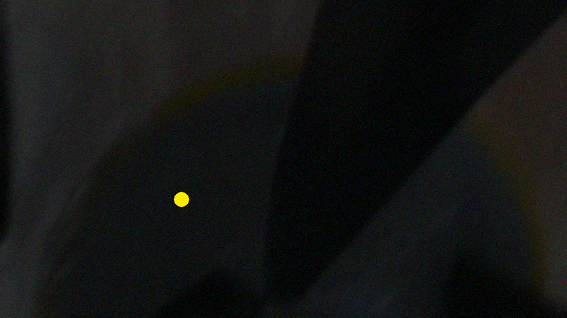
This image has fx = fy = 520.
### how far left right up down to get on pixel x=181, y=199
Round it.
Left: 3 centimeters; up: 2 centimeters

